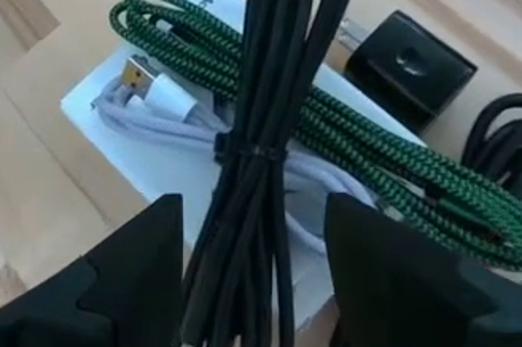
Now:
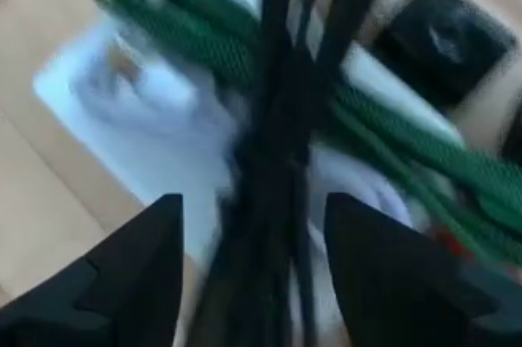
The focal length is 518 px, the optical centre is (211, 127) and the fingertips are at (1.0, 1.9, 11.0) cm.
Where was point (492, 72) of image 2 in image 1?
[457, 95]
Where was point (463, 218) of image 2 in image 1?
[426, 214]
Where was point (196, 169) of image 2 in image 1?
[196, 173]
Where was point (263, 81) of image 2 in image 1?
[247, 89]
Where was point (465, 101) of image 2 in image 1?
[434, 121]
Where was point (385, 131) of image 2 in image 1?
[357, 137]
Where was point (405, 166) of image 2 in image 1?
[373, 167]
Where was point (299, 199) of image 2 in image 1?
[277, 192]
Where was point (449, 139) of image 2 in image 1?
[411, 144]
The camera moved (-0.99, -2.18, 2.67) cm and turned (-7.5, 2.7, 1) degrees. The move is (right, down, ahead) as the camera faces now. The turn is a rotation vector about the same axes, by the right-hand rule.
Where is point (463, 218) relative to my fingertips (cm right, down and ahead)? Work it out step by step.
In image 1: (426, 214)
Lens distortion: small
With the camera's turn undone = (426, 214) rotated by (7.5, -2.7, -1) degrees = (396, 141)
Disparity in y = 141 - 218 = -77 px
Pixels from centre = 141 - 127 = 14 px
Depth = (focal length * move down - pixels from centre * move ahead) / disparity = (518 * (-2.18) - 14 * 2.67) / (-77) = (-1129.24 - 37.38) / (-77) = -1166.62 / (-77) = 15.2 cm
Right of the camera = (x - centre x) * depth / focal length = (463 - 211) * 15.2 / 518 = 7.4 cm
Down from the camera = (y - centre y) * depth / focal length = (218 - 127) * 15.2 / 518 = 2.7 cm
Offset = (right, down, depth) - fingertips = (7.4, 2.7, 15.2) - (1.0, 1.9, 11.0) = (6.4, 0.8, 4.2) cm
If I closed now, would that point be between the fingertips? no
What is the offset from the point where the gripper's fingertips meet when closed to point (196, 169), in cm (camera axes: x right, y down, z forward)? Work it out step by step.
In image 1: (196, 173)
Lens distortion: small
With the camera's turn undone = (196, 173) rotated by (7.5, -2.7, -1) degrees = (172, 106)
Disparity in y = 106 - 169 = -63 px
Pixels from centre = 106 - 127 = -21 px
Depth = (focal length * move down - pixels from centre * move ahead) / disparity = (518 * (-2.18) - (-21) * 2.67) / (-63) = (-1129.24 - (-56.07)) / (-63) = -1073.17 / (-63) = 17.0 cm
Right of the camera = (x - centre x) * depth / focal length = (196 - 211) * 17.0 / 518 = -0.5 cm
Down from the camera = (y - centre y) * depth / focal length = (169 - 127) * 17.0 / 518 = 1.4 cm
Offset = (right, down, depth) - fingertips = (-0.5, 1.4, 17.0) - (1.0, 1.9, 11.0) = (-1.5, -0.5, 6.0) cm
If I closed now, would that point be between the fingertips? no
